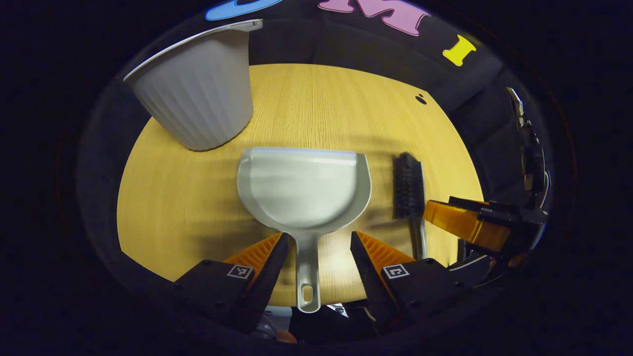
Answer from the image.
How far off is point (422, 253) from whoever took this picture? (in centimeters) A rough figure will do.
18 centimeters.

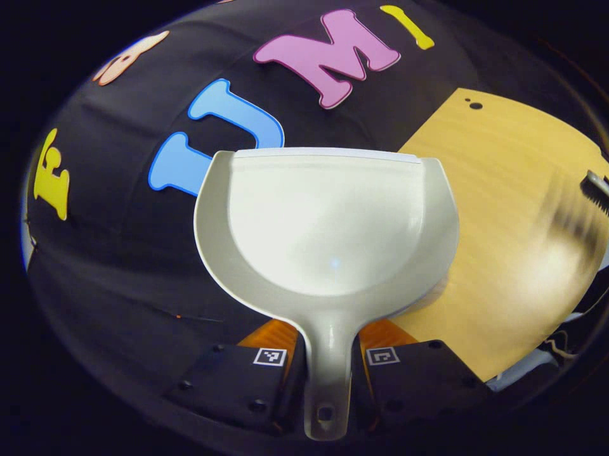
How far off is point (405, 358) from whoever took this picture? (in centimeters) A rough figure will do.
6 centimeters.

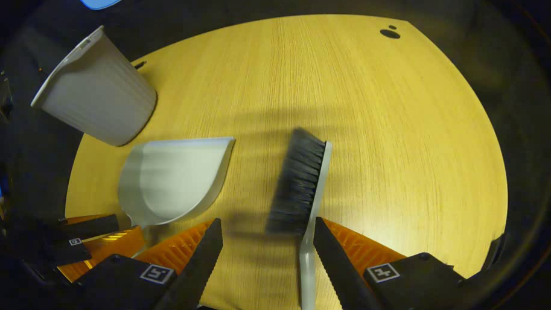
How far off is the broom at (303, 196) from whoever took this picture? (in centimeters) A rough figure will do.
20 centimeters.

